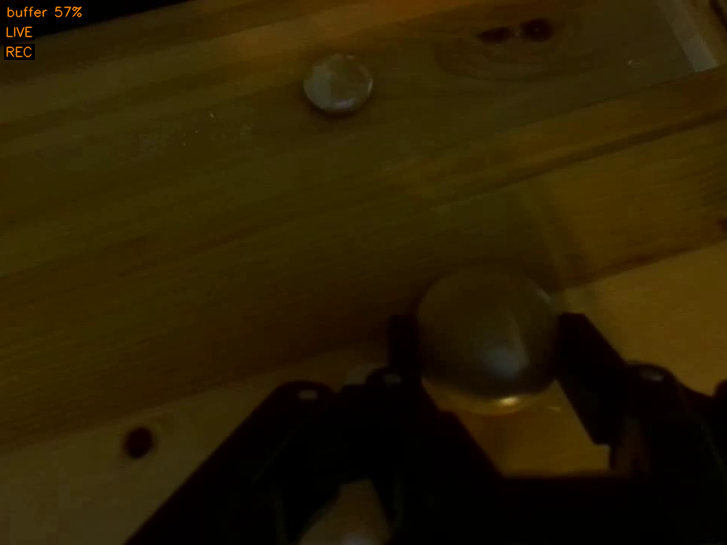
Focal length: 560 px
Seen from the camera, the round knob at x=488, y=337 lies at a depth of 16 cm.
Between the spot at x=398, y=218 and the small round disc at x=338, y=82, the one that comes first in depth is the spot at x=398, y=218.
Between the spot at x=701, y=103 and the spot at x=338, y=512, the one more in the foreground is the spot at x=338, y=512.
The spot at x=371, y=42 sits 38 cm from the camera.
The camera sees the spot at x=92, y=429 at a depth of 17 cm.
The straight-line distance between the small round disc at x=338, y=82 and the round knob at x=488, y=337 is 25 cm.
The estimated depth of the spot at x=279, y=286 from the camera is 18 cm.
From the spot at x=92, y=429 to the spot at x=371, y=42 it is 31 cm.
